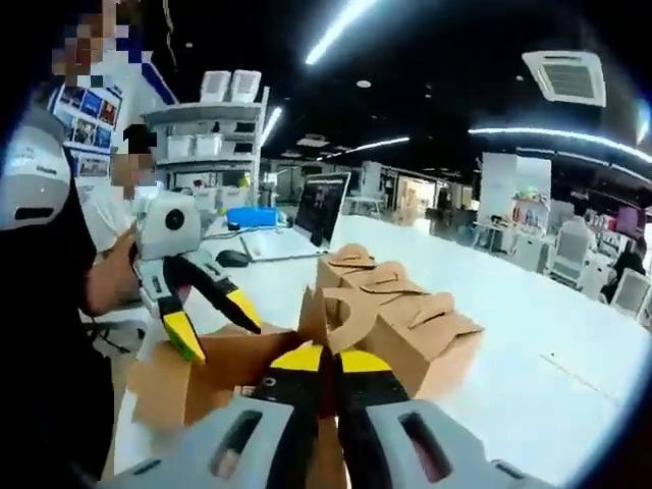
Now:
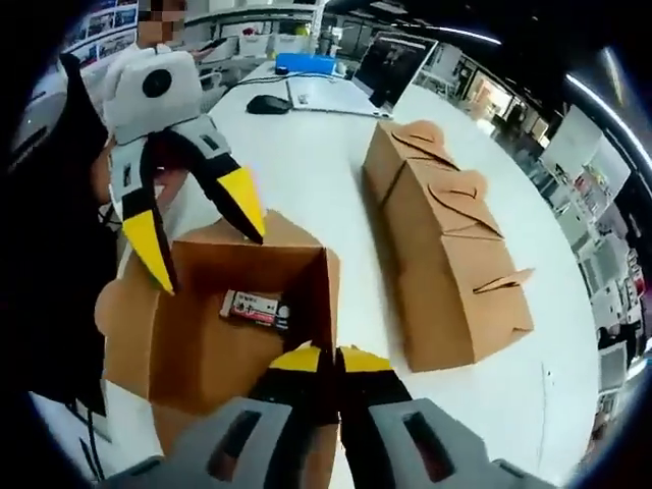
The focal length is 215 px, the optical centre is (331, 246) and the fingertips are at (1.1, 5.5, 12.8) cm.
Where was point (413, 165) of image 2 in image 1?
[347, 278]
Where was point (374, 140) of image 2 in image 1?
[318, 271]
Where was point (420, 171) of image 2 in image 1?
[353, 280]
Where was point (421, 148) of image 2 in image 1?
[351, 265]
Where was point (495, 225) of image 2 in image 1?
[419, 289]
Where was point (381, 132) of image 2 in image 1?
[322, 264]
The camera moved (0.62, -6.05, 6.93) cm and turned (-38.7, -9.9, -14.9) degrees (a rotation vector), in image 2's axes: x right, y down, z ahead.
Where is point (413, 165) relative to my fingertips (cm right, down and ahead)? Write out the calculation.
Same point in image 1: (347, 278)
Lens distortion: too large to triangulate
Depth by eye ≈ 19.6 cm
Right of the camera ≈ 8.3 cm
Down from the camera ≈ -8.2 cm
From the fingertips = (right, down, depth) − fingertips = (8.3, -8.2, 19.6) − (1.1, 5.5, 12.8) = (7.2, -13.7, 6.8) cm
Between the fingers? no
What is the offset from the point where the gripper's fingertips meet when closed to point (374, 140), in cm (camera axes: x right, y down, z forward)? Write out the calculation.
Same point in image 1: (318, 271)
Lens distortion: too large to triangulate
Depth by eye ≈ 26.5 cm
Right of the camera ≈ 5.9 cm
Down from the camera ≈ -14.5 cm
From the fingertips = (right, down, depth) − fingertips = (5.9, -14.5, 26.5) − (1.1, 5.5, 12.8) = (4.8, -20.0, 13.7) cm
Between the fingers? no
